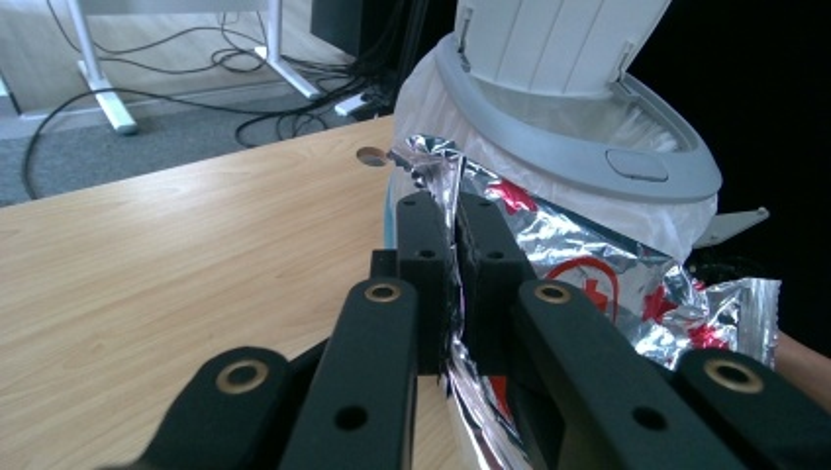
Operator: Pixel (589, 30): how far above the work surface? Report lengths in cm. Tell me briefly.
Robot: Its height is 27.5 centimeters.
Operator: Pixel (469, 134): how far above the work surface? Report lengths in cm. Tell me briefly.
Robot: Its height is 23.5 centimeters.
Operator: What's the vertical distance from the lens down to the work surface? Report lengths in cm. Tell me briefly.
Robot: It's 35.4 centimeters up.
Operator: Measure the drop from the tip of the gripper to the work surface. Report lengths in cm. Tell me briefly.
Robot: I'd estimate 28.6 centimeters.
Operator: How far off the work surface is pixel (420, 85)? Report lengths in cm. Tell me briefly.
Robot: Its height is 21.6 centimeters.
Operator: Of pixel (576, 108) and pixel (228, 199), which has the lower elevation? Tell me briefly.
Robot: Pixel (228, 199) is lower.
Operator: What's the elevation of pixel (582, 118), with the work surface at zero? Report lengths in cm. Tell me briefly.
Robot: Its height is 20.9 centimeters.
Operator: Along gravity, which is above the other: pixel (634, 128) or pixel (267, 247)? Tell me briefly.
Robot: It's pixel (634, 128).
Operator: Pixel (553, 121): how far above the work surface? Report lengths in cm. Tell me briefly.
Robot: Its height is 20.2 centimeters.
